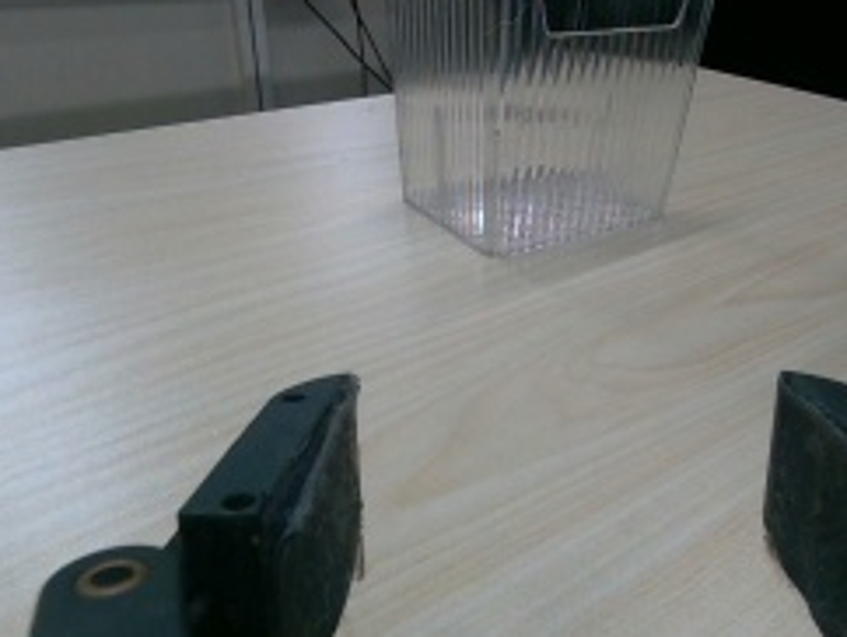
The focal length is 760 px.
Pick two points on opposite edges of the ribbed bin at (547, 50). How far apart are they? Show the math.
Actual size ~ 12.3 cm
Edges: (397, 103), (687, 103)
Size in the image = 687 - 397 = 290 px
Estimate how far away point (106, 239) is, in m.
0.30
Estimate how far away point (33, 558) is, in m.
0.17
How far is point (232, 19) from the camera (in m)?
1.51
